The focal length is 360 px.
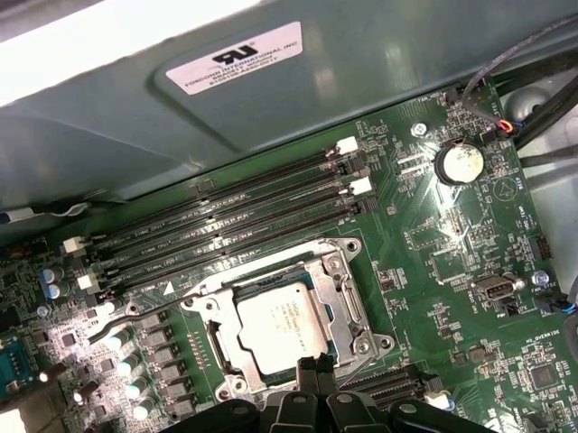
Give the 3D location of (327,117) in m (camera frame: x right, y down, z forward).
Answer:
(0.019, -0.050, 0.171)

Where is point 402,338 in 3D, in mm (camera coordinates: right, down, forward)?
(62, 63, 192)

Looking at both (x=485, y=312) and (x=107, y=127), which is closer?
(x=107, y=127)

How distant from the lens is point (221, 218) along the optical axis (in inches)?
7.55

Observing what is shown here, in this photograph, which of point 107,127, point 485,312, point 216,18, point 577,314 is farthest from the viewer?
point 485,312

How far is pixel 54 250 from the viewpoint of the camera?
0.656 feet

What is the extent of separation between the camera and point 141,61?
67 millimetres

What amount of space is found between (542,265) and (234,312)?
164 mm

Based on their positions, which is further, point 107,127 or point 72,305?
point 72,305

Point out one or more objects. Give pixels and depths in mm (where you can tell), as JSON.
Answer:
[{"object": "cpu cover", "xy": [342, 287], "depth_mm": 186}, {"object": "coin battery", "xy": [460, 164], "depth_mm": 179}, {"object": "thin lever rod", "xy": [149, 312]}]

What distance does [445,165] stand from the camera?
180 millimetres

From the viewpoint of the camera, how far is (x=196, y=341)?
0.20 m

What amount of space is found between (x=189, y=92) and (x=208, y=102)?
12 mm

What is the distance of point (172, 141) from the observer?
0.404 feet

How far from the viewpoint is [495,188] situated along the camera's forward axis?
0.18 metres

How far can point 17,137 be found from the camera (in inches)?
3.33

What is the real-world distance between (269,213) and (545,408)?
182 millimetres

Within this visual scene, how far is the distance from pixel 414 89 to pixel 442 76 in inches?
0.54
